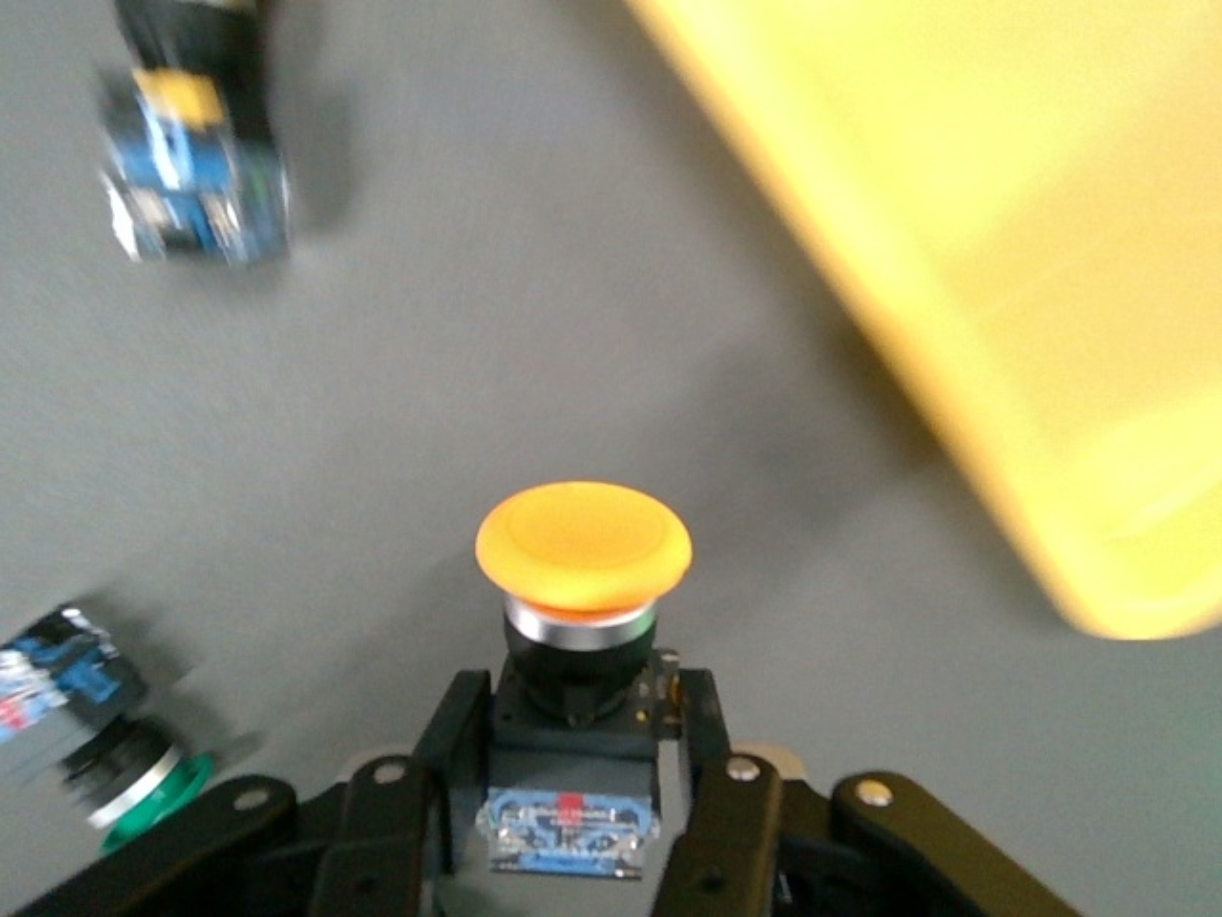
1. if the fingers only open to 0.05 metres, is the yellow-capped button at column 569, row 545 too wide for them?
No.
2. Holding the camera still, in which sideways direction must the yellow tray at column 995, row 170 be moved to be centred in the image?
left
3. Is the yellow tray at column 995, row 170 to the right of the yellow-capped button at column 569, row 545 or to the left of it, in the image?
right
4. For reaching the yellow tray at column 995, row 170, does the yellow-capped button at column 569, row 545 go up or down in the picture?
up
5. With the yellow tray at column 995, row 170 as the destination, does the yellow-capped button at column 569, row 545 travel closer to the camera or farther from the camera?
farther
